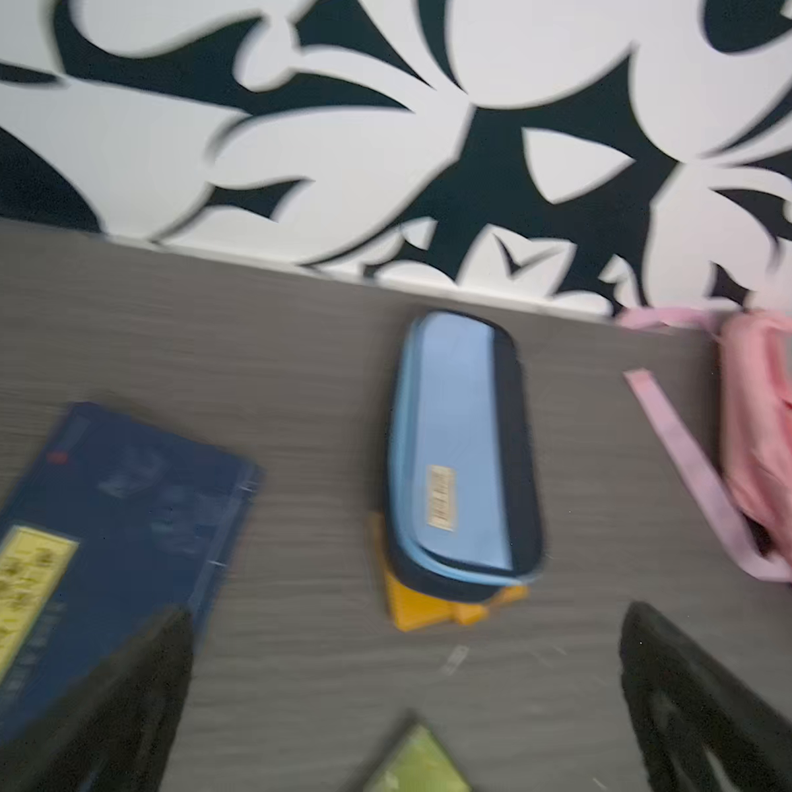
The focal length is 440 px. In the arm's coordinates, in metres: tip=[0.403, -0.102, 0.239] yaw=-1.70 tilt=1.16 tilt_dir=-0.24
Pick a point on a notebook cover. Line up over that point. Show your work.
Notebook cover: pixel (109, 540)
Spot straight below the gripper: (296, 717)
Offset right in the image ≈ -0.123 m
Offset up in the image ≈ 0.077 m
Image right, in the arm's axes = (cos(yaw), sin(yaw)) = (cos(-1.70), sin(-1.70)) = (-0.129, -0.992)
Image up, in the arm's axes = (-sin(yaw), cos(yaw)) = (0.992, -0.129)
Move = offset right × image right + offset up × image up = -0.123 × (-0.129, -0.992) + 0.077 × (0.992, -0.129) = (0.092, 0.112) m
New position = tip + move = (0.403, -0.102) + (0.092, 0.112) = (0.495, 0.010) m
Length of the move = √(0.092² + 0.112²) = 0.145 m
Lined up before the move (within 0.02 m)? 0.145 ≥ 0.02, so no
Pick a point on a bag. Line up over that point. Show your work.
Bag: pixel (465, 521)
Spot straight below the gripper: (296, 717)
Offset right in the image ≈ 0.093 m
Offset up in the image ≈ 0.098 m
Image right, in the arm's axes = (cos(yaw), sin(yaw)) = (cos(-1.70), sin(-1.70)) = (-0.129, -0.992)
Image up, in the arm's axes = (-sin(yaw), cos(yaw)) = (0.992, -0.129)
Move = offset right × image right + offset up × image up = 0.093 × (-0.129, -0.992) + 0.098 × (0.992, -0.129) = (0.085, -0.105) m
New position = tip + move = (0.403, -0.102) + (0.085, -0.105) = (0.488, -0.207) m
Length of the move = √(0.085² + (-0.105)²) = 0.135 m
Lined up before the move (within 0.02 m)? 0.135 ≥ 0.02, so no
